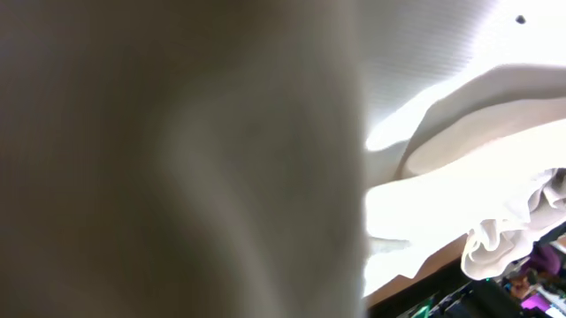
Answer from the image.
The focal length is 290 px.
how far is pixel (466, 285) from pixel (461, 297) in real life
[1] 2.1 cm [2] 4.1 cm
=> [1]
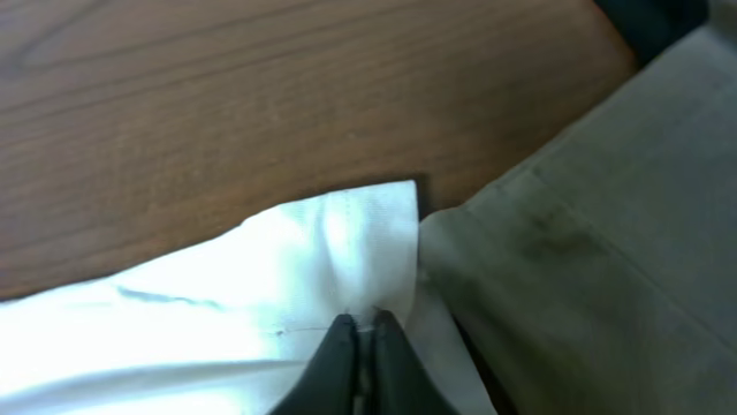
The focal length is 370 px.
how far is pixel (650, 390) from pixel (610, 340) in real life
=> 1.1 cm.
